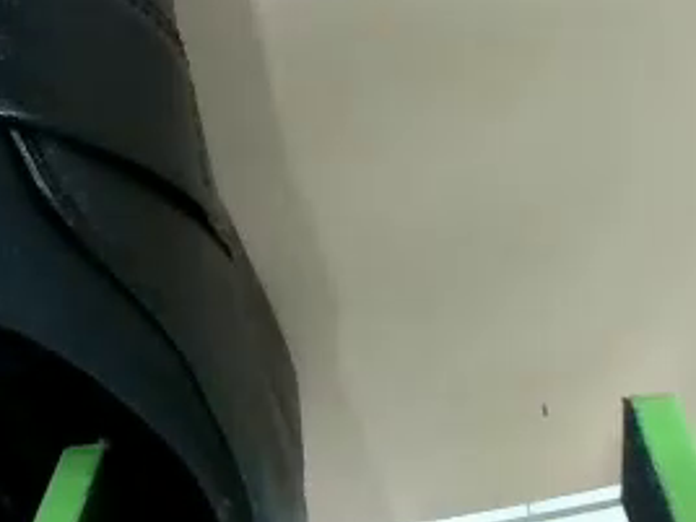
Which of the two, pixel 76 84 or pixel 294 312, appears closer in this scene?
pixel 76 84

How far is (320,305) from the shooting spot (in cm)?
20.7

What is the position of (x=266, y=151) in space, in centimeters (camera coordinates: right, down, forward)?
(-1.7, -2.2, 19.0)

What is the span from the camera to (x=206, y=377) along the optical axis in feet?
0.380

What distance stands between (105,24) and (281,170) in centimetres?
7.5

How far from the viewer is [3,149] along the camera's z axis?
10.4 centimetres

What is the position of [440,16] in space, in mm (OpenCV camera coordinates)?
(18, -47, 176)

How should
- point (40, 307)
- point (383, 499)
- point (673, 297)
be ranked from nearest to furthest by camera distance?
point (40, 307) → point (673, 297) → point (383, 499)

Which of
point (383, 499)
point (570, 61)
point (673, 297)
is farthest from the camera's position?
point (383, 499)

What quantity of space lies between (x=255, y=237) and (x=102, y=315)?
0.094 m

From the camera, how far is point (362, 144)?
189 mm

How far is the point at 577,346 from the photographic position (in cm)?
21.2

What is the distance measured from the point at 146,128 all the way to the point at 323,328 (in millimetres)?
97

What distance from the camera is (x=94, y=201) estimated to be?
11.0 centimetres

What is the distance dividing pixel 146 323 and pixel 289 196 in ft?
0.287

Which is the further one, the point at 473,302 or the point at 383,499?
the point at 383,499

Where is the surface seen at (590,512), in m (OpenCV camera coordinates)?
(0.112, 0.119, 0.421)

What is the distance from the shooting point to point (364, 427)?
223mm

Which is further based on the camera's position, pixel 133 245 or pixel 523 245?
pixel 523 245

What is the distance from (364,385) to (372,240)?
3.8 centimetres

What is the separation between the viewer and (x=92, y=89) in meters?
0.115

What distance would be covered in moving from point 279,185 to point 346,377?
5.0 cm

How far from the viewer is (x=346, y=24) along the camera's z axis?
17.7cm
